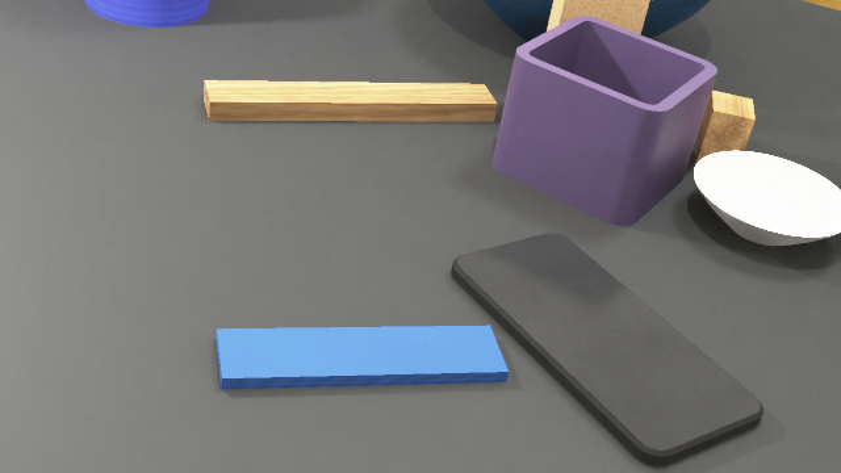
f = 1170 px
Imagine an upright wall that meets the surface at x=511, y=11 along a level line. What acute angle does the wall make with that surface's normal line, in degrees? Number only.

47

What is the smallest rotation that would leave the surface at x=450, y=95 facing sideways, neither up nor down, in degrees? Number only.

90

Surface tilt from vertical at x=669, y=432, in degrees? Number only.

90

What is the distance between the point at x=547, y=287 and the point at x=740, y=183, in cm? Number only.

18

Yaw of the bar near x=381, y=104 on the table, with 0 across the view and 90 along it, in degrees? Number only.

16

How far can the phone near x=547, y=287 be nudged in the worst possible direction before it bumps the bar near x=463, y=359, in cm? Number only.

1

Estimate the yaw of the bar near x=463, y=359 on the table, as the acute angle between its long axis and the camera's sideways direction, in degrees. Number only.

12

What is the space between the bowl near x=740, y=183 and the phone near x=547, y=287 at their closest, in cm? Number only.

8

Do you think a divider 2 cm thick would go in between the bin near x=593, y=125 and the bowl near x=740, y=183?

no

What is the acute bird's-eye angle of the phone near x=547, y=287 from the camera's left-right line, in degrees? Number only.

56

